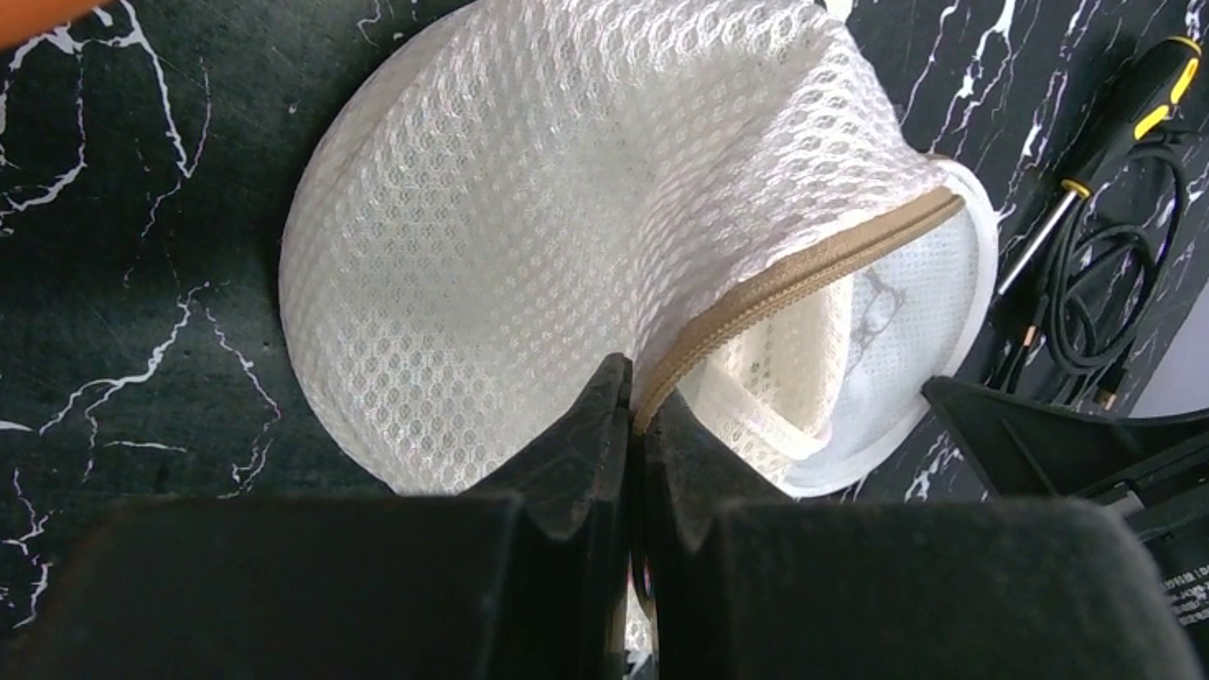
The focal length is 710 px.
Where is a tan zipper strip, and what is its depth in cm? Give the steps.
Position in the image: (855, 247)
Opposite edges: (650, 385), (927, 192)
Size in pixels = sqrt((927 - 650)**2 + (385 - 192)**2) = 338 px
Actual size ~ 5.3 cm
Depth = focal length * actual size / size in pixels = 710 * 5.3 / 338 = 11.1 cm
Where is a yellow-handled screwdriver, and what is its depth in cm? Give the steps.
Position in the image: (1140, 102)
Opposite edges: (998, 292), (1188, 39)
Size in pixels = sqrt((1188 - 998)**2 + (292 - 39)**2) = 316 px
Actual size ~ 14.5 cm
Depth = focal length * actual size / size in pixels = 710 * 14.5 / 316 = 32.6 cm
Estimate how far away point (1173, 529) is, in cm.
28.1
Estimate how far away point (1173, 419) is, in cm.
30.1
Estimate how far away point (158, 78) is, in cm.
14.6
